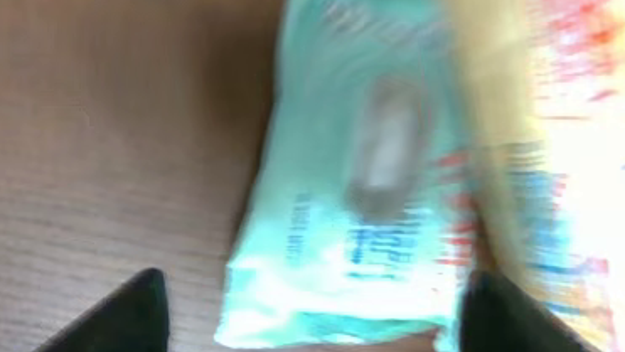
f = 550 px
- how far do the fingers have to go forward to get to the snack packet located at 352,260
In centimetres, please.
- Something like 5.2 cm.
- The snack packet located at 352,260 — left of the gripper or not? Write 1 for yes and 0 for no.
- 0
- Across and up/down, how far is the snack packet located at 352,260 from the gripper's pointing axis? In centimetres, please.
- It's 1.2 cm to the right and 3.6 cm down.
